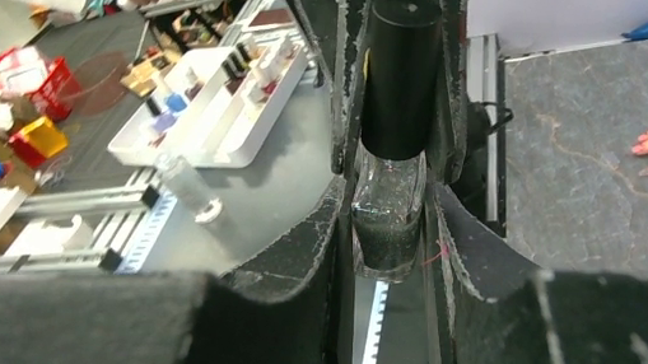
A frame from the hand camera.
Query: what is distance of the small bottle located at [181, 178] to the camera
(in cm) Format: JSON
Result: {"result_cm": 63.1}
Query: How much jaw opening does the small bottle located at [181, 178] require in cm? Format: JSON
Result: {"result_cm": 4.0}
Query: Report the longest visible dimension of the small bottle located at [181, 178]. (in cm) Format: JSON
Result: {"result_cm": 11.4}
